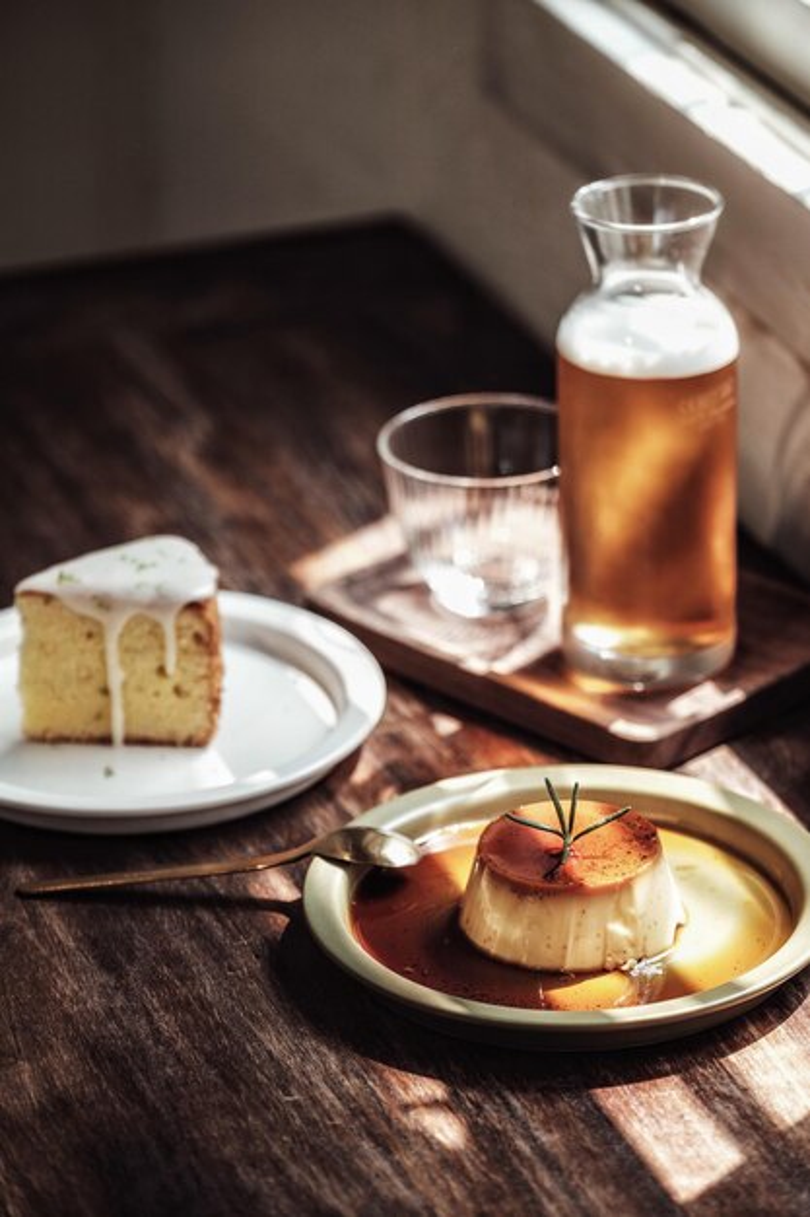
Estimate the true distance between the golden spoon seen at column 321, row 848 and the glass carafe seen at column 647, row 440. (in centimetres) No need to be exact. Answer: Just about 19 centimetres.
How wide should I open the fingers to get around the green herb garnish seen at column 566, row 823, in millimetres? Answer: I'd put it at 38 millimetres.
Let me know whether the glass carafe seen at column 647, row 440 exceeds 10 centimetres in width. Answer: no
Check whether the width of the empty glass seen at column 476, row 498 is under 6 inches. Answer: yes
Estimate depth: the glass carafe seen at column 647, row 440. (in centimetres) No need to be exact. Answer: It's roughly 112 centimetres from the lens.
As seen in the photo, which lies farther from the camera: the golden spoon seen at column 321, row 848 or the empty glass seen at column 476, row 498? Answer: The empty glass is the more distant one.
